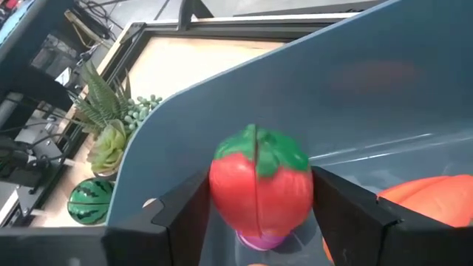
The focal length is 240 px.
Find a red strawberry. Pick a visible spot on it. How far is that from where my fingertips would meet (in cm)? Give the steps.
Where the fingertips would meet: at (260, 175), depth ≈ 10.9 cm
Red strawberry: at (261, 185), depth ≈ 8.4 cm
Ahead = object depth − fingertip depth = 8.4 − 10.9 = -2.5 cm
Right of the fingertips ≈ -0.2 cm
Down from the fingertips ≈ -0.1 cm
Distance = √(ahead² + right² + down²) = √((-2.5)² + (-0.2)² + (-0.1)²) = 2.5 cm
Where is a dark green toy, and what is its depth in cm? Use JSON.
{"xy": [91, 195], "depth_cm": 30.2}
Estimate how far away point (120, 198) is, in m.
0.16
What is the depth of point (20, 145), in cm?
46.7
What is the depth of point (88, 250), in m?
0.04
